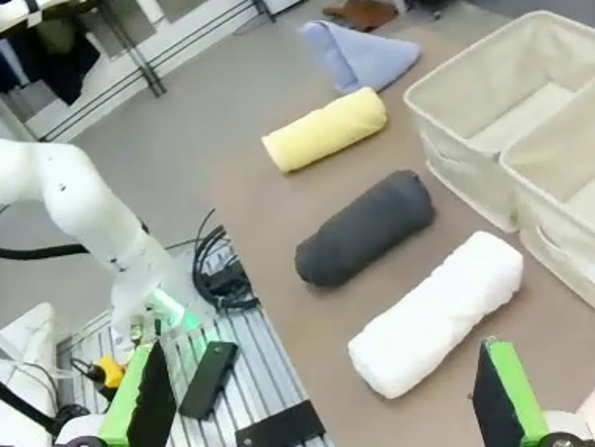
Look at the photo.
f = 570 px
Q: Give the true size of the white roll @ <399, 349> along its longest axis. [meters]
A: Around 0.220 m
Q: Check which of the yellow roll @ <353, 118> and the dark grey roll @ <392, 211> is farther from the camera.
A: The yellow roll
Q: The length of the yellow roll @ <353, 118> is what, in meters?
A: Around 0.213 m
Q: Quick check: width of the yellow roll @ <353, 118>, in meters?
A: Around 0.079 m
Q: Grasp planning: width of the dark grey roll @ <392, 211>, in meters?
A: Around 0.082 m
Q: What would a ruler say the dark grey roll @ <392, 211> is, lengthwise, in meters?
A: Around 0.208 m
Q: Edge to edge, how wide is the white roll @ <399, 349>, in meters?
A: Around 0.078 m
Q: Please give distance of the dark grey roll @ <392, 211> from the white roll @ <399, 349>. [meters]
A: Around 0.224 m
